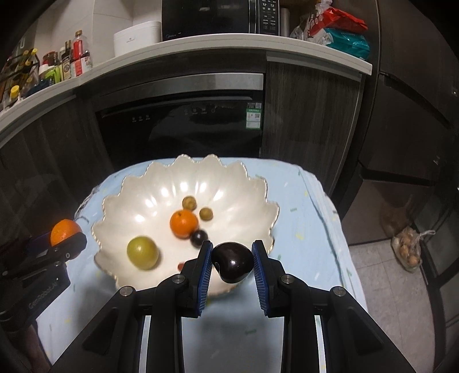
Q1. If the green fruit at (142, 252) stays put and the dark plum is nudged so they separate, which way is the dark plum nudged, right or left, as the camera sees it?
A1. right

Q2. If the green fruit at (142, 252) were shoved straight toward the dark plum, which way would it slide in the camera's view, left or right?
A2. right

